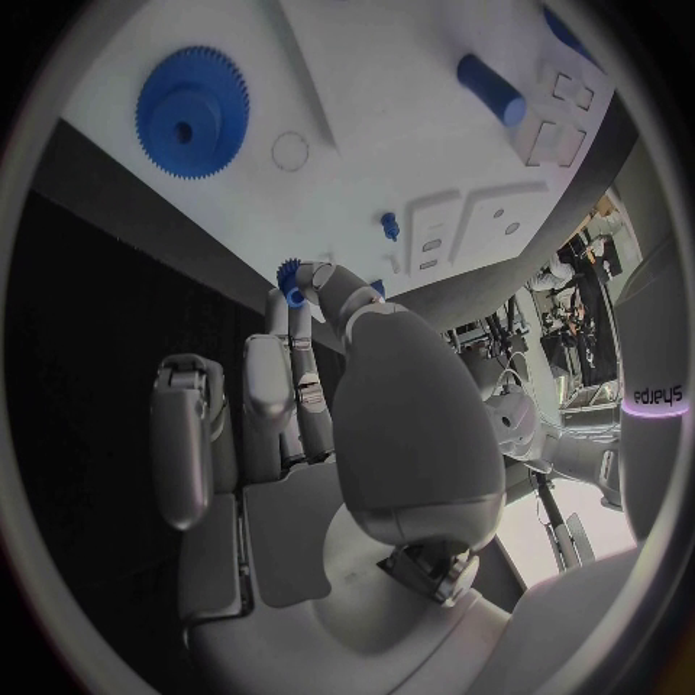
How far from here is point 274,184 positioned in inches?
4.42

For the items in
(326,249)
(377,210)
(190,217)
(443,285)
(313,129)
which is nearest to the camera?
(313,129)

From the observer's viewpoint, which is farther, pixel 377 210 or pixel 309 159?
pixel 377 210

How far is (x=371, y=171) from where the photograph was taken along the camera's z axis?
0.120m

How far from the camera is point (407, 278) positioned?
269mm

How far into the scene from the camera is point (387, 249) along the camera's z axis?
8.07 inches

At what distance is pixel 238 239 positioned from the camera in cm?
14.3

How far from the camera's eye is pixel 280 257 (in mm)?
177

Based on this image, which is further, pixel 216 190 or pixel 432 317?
pixel 432 317

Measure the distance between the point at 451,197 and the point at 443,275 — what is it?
153 millimetres

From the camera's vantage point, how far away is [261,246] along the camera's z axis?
0.521 ft

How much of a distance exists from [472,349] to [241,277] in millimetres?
1714

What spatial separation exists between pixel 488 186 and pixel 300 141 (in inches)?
6.84

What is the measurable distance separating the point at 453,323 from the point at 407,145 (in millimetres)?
592

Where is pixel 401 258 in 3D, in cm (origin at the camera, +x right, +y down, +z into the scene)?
(7.4, -8.7, 22.4)

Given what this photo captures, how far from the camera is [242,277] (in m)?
0.187

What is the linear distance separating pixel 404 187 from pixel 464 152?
5.5cm

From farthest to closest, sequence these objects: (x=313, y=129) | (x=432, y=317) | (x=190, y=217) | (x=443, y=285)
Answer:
(x=432, y=317) → (x=443, y=285) → (x=190, y=217) → (x=313, y=129)

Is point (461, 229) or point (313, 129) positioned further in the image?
point (461, 229)

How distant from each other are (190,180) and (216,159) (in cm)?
3.2

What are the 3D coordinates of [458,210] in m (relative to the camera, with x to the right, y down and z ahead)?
(0.117, -0.109, 0.158)

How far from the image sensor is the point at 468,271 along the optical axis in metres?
0.279

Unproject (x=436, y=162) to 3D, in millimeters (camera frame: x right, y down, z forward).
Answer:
(73, -114, 115)
